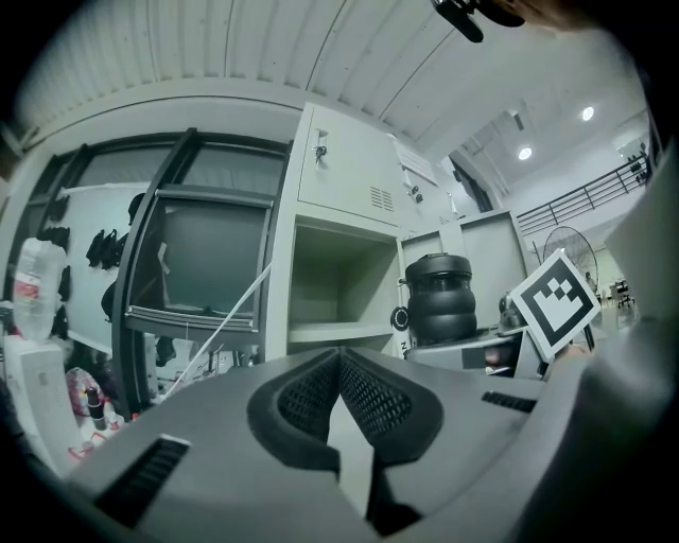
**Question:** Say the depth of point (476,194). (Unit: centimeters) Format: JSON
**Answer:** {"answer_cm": 398.9}

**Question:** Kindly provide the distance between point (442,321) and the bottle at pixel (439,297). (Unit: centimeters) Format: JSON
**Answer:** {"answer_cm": 2.7}

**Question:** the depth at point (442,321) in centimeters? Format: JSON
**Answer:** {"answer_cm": 15.0}

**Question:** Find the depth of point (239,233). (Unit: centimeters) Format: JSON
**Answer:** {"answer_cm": 102.3}

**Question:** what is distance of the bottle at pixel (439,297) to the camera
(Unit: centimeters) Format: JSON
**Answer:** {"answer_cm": 16.0}

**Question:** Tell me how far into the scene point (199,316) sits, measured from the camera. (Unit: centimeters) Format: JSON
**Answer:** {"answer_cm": 75.9}

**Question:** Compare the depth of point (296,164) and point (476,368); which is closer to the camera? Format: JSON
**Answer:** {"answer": "point (476,368)"}

